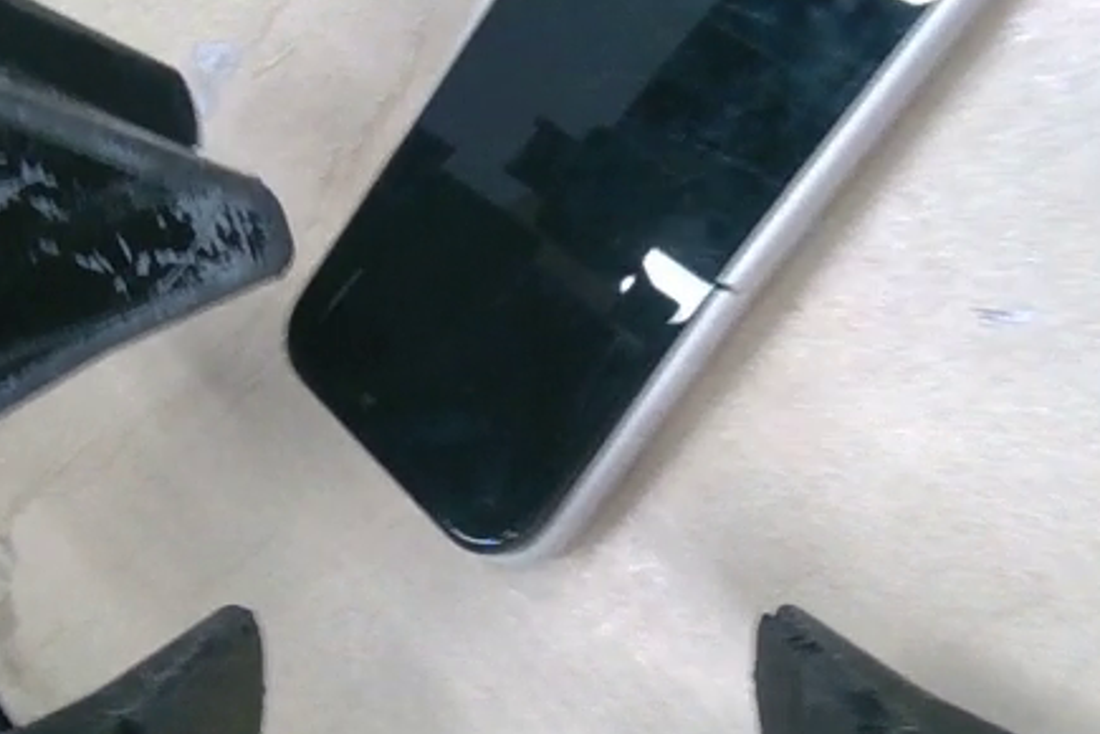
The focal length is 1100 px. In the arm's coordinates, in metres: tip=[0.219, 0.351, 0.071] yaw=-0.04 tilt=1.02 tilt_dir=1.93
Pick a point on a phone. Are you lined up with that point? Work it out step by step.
Phone: pixel (711, 31)
Going straight down, the gripper lands at: (687, 601)
Gap right in the picture ≈ 0.012 m
Gap up in the picture ≈ 0.096 m
Picture right, in the arm's axes = (cos(yaw), sin(yaw)) = (cos(-0.04), sin(-0.04)) = (0.999, -0.040)
Picture up, in the arm's axes = (-sin(yaw), cos(yaw)) = (0.040, 0.999)
Move = gap right × picture right + gap up × picture up = 0.012 × (0.999, -0.040) + 0.096 × (0.040, 0.999) = (0.016, 0.095) m
Target = tip + move = (0.219, 0.351) + (0.016, 0.095) = (0.235, 0.446) m
Distance to move = √(0.016² + 0.095²) = 0.096 m
Lined up (within 0.02 m)? 0.096 ≥ 0.02, so no
